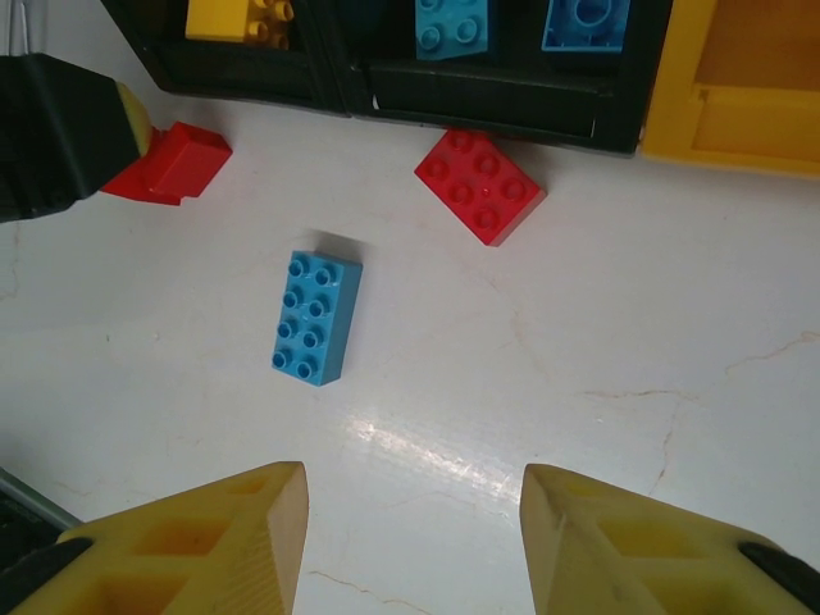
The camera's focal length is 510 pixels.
- If the red lego at 479,187 should be pushed away from the blue lego at 317,317, do the fingers go on its left or right side in the camera image? Format: JSON
- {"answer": "left"}
- Cropping in from just one edge, from which edge, bottom or top, would the red lego at 479,187 survive longer than the blue lego at 317,317? Format: JSON
- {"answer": "bottom"}
- If the picture loses rows of pixels from its bottom, does the blue lego at 317,317 outlast the red lego at 479,187? Format: JSON
- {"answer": "no"}
- After rotating the image a quarter turn to the right, would the red lego at 479,187 sit above or below the blue lego at 317,317? Format: JSON
- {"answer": "below"}
